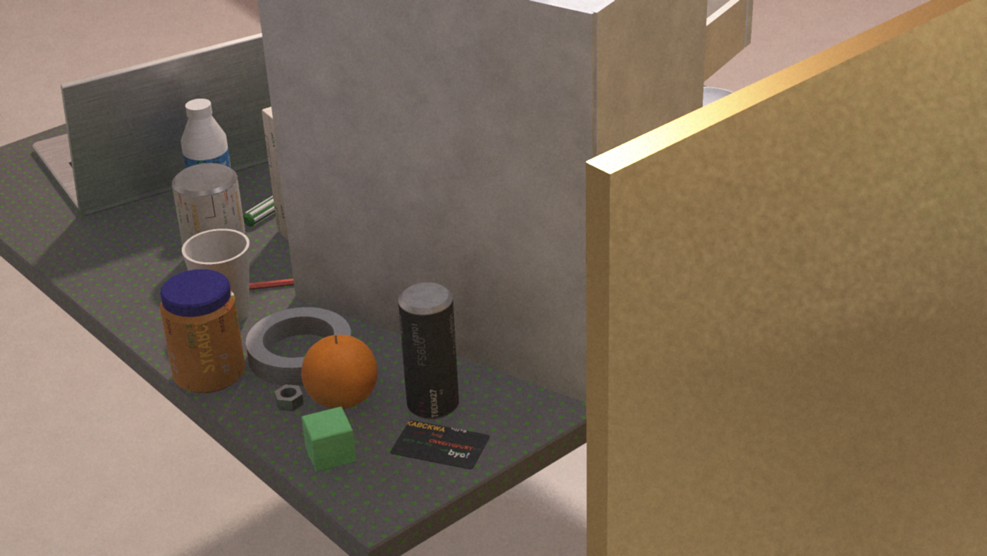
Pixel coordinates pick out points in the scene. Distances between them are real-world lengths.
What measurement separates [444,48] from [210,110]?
1.588ft

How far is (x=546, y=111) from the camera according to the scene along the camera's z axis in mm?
1362

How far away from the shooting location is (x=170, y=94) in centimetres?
181.1

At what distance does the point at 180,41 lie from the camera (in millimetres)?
4224

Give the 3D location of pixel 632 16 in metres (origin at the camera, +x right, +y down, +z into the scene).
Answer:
(0.125, -0.234, 1.342)

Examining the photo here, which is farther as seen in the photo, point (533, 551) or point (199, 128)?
point (533, 551)

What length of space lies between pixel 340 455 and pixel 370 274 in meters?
0.242

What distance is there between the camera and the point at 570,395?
1.522 metres

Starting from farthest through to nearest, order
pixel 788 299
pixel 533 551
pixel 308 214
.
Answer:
pixel 533 551 > pixel 308 214 > pixel 788 299

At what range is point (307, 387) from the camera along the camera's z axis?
1.497 metres

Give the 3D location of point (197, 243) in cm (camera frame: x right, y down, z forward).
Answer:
(-32.6, -3.8, 164.8)

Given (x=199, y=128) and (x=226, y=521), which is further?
(x=226, y=521)

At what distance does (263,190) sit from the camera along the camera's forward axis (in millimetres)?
1907

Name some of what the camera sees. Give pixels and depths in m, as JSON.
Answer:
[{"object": "nut", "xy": [289, 398], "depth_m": 1.516}, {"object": "card", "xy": [440, 444], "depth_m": 1.465}]

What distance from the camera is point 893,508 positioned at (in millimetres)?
1300

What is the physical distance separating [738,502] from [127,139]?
39.55 inches

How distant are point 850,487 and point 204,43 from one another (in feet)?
10.772

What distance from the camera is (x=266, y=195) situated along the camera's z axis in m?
1.896
